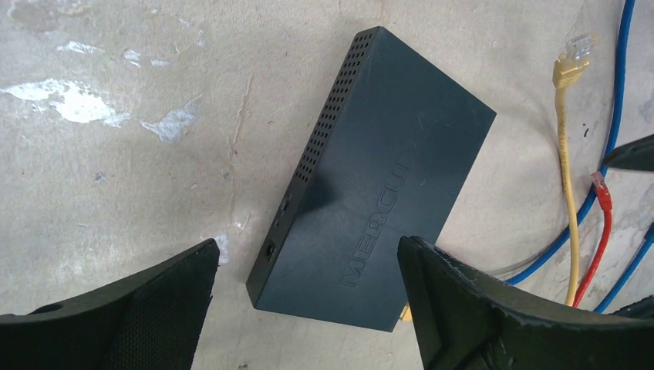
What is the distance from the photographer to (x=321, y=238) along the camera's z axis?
179 mm

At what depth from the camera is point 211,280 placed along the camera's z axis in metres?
0.14

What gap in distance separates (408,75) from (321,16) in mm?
56

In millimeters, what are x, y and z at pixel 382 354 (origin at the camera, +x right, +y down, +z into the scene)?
(40, 131, 258)

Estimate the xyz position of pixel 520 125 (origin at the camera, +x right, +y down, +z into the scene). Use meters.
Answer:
(0.147, -0.049, 0.257)

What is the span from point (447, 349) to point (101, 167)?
16.0 centimetres

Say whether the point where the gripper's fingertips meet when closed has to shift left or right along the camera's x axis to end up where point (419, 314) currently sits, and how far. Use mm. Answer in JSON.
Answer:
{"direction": "right", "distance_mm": 41}

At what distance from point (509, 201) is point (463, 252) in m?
0.06

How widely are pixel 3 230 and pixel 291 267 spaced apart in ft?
0.42

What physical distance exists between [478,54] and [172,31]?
7.40 inches

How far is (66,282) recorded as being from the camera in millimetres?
156

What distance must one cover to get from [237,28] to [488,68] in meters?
0.17

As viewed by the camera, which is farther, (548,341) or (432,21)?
(432,21)

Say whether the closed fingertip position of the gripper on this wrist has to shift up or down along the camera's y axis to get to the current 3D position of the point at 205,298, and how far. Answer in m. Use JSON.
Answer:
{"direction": "down", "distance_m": 0.019}

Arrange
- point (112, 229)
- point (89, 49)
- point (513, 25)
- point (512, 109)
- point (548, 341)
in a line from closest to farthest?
point (548, 341) → point (89, 49) → point (112, 229) → point (513, 25) → point (512, 109)

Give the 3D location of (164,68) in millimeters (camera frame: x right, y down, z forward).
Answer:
(-77, -55, 151)

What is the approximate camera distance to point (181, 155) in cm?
16.3

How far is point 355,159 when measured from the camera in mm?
176

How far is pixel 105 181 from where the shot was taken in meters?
0.15

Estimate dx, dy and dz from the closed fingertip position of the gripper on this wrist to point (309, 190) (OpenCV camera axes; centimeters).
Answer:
(-0.4, -2.3, 2.1)

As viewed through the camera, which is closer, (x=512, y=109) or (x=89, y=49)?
(x=89, y=49)

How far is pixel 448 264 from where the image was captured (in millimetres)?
108

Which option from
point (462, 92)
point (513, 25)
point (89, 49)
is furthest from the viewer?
point (513, 25)

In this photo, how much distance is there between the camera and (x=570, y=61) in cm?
17.2

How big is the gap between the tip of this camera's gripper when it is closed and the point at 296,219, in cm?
2.6

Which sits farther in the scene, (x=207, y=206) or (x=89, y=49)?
(x=207, y=206)

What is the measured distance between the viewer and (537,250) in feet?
1.01
